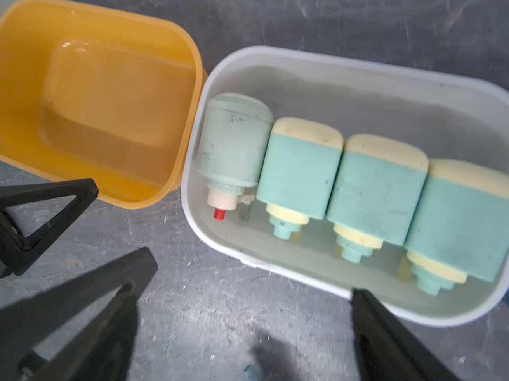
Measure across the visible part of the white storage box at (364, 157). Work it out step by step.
Real size ≈ 16.7 cm
Edge pixels: (331, 291), (387, 65)
Apparent size = √((387 − 331)² + (291 − 65)²) = 233 px
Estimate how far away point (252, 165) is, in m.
0.200
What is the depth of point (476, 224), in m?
0.168
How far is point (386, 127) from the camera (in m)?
0.253
